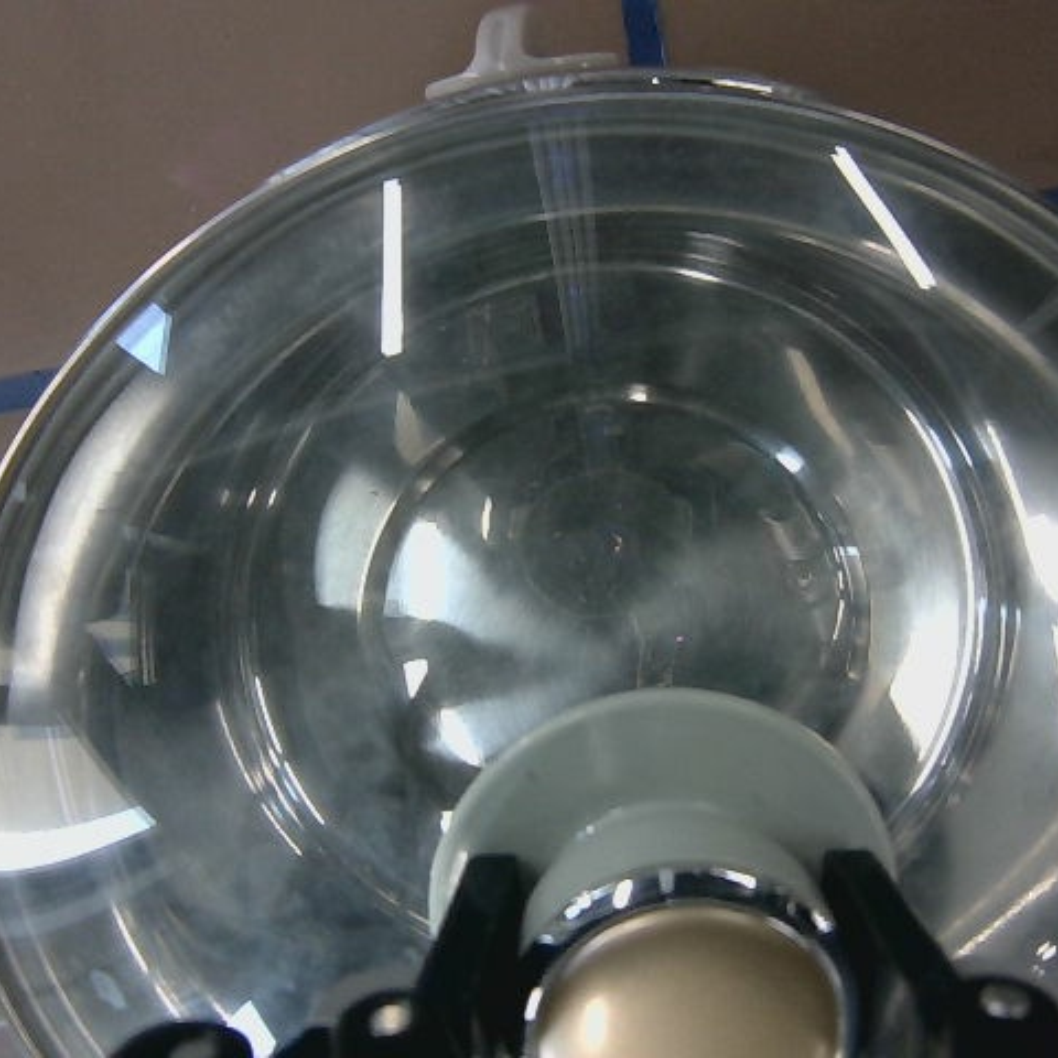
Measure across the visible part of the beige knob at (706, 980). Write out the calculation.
Physical span ≈ 3.5 cm
Opposite edges: (549, 980), (829, 980)
Span in pixels = 829 − 549 = 280 px
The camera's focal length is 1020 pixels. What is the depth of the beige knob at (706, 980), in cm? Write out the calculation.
Distance from the camera = focal length × physical span ÷ span in pixels = 1020 × 3.5 ÷ 280 = 12.8 cm
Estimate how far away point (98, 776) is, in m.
0.192
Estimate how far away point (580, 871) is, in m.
0.136
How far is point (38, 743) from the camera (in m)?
0.181
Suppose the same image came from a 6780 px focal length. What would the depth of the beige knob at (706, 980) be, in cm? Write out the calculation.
Distance from the camera = focal length × physical span ÷ span in pixels = 6780 × 3.5 ÷ 280 = 84.8 cm
